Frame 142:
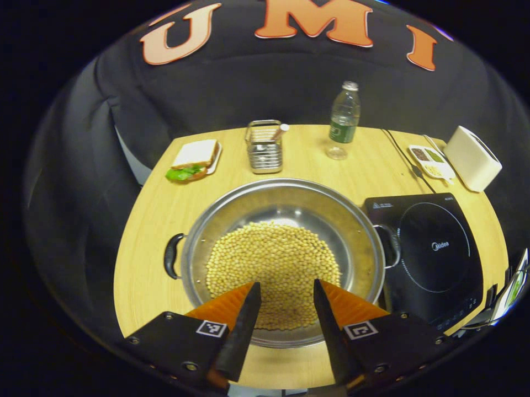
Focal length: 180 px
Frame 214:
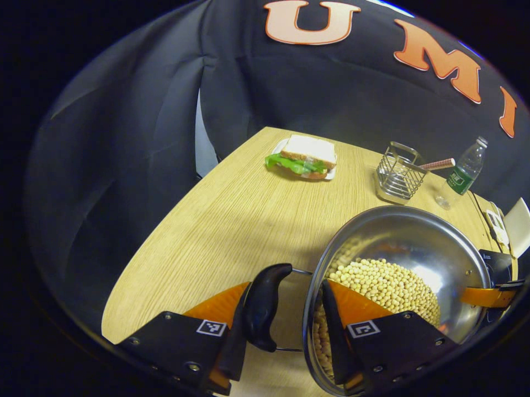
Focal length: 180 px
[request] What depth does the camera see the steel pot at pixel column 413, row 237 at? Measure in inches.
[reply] 6.5 inches
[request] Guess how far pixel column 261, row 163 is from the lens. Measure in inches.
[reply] 14.8 inches
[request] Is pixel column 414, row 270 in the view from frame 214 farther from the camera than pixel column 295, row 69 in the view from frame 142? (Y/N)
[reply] N
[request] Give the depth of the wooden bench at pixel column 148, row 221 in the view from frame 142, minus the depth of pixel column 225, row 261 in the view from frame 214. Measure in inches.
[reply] 6.3 inches
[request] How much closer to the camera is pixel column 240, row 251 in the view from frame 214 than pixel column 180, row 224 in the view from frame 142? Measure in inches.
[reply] 5.2 inches
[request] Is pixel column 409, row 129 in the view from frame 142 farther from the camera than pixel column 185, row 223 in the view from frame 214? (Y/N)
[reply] Y
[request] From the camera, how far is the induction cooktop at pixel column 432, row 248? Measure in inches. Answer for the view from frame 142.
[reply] 7.2 inches
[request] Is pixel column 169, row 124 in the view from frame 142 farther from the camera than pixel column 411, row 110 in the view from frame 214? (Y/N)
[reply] Y
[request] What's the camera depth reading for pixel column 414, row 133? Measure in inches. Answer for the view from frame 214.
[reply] 14.4 inches
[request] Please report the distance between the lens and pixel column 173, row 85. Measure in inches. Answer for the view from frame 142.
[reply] 16.6 inches
